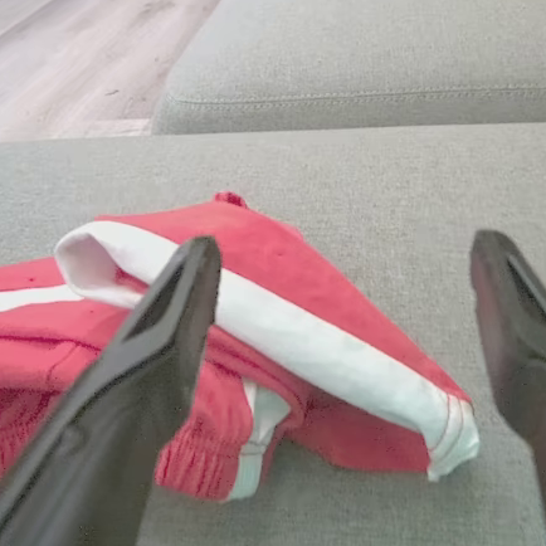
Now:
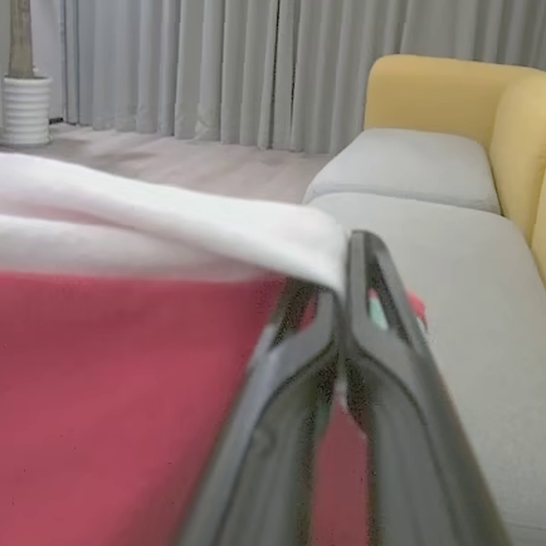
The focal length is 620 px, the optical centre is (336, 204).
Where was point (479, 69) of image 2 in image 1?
out of view
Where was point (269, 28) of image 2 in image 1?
out of view
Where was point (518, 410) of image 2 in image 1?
out of view
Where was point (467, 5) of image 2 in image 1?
out of view
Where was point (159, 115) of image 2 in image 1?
out of view
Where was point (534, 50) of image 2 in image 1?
out of view
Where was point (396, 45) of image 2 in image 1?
out of view
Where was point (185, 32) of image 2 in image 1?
out of view
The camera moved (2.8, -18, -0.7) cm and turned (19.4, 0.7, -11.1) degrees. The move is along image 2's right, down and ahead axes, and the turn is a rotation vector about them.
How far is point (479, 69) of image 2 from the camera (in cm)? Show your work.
Match in image 1: out of view, so can't triangulate
Estimated depth ≈ 288.1 cm
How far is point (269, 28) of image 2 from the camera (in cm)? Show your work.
Match in image 1: out of view, so can't triangulate
Estimated depth ≈ 375.0 cm
